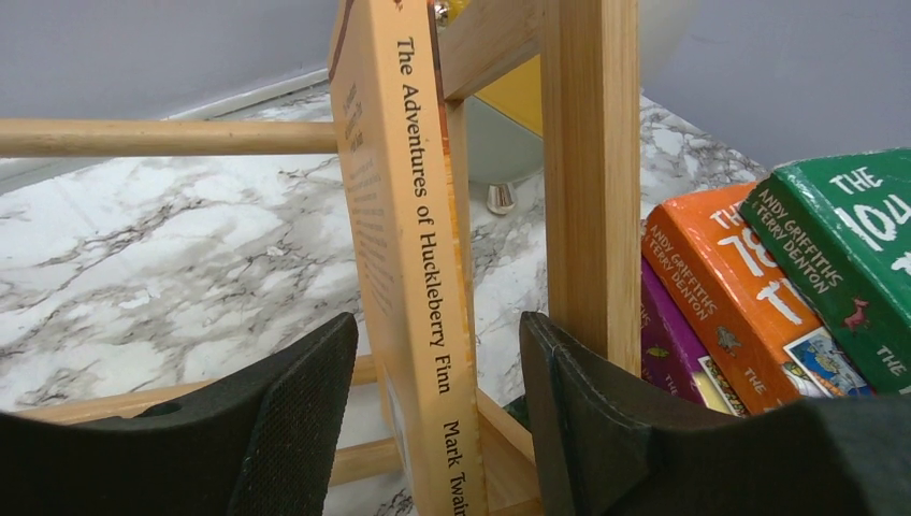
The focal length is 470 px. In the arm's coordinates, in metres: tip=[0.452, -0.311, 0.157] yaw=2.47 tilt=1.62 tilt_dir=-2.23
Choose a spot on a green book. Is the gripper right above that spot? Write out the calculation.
Green book: at (826, 212)
Spot straight below the gripper: (436, 321)
Gap right in the picture ≈ 0.113 m
Gap up in the picture ≈ 0.021 m
Picture right, in the arm's axes = (cos(yaw), sin(yaw)) = (cos(2.47), sin(2.47)) = (-0.783, 0.622)
Picture up, in the arm's axes = (-sin(yaw), cos(yaw)) = (-0.622, -0.783)
Move = gap right × picture right + gap up × picture up = 0.113 × (-0.783, 0.622) + 0.021 × (-0.622, -0.783) = (-0.102, 0.054) m
New position = tip + move = (0.452, -0.311) + (-0.102, 0.054) = (0.350, -0.257) m
Length of the move = √((-0.102)² + 0.054²) = 0.115 m
Lined up (within 0.02 m)? 0.115 ≥ 0.02, so no
